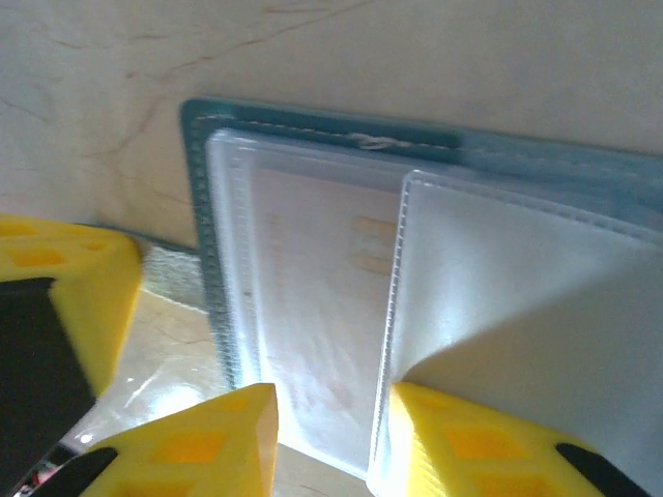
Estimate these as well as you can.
range to the spot at (268, 58) (meters): 0.075
the spot at (319, 84) distance from viewpoint (meters): 0.074
the spot at (613, 363) depth from viewpoint (meters): 0.067
measured depth of the spot at (204, 48) (meters): 0.080
measured depth of the spot at (111, 454) (meters): 0.062
